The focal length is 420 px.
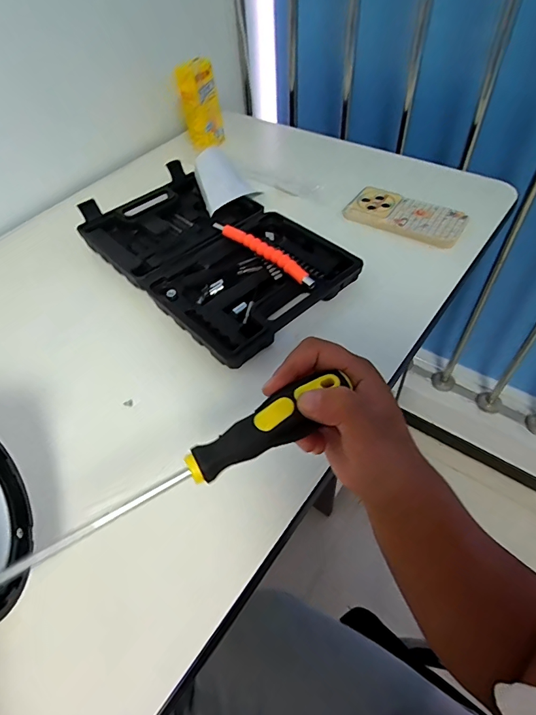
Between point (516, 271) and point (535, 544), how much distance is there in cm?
72.8

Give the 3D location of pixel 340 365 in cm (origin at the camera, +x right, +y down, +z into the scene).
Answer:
(4.4, 0.5, 25.5)

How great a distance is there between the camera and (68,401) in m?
0.456

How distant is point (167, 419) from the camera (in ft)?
1.435

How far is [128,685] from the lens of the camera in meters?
0.315

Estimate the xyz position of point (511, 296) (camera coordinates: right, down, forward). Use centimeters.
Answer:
(53.5, -13.4, 92.8)

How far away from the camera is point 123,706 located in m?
0.308

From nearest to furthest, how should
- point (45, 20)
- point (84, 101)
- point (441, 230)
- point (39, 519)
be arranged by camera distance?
point (39, 519)
point (441, 230)
point (45, 20)
point (84, 101)

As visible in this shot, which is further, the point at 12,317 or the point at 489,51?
the point at 489,51

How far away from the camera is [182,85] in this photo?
701 mm

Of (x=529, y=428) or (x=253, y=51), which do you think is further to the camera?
(x=529, y=428)

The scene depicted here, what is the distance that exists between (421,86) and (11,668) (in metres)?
0.955

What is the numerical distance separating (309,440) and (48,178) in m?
0.950

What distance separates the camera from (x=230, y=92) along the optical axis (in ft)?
2.968

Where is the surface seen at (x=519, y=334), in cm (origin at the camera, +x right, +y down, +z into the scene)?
(59.9, -5.5, 100.7)

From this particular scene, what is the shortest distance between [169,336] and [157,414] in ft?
0.317

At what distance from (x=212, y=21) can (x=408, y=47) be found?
37.7 centimetres

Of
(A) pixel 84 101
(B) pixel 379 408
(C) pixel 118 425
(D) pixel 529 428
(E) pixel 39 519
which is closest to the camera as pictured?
(B) pixel 379 408

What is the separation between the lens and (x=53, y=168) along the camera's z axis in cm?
92.7

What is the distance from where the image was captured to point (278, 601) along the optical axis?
49.2 cm

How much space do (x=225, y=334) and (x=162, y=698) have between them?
31.2cm

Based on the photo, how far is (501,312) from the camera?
98.0 cm

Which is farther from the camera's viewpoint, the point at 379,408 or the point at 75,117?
the point at 75,117
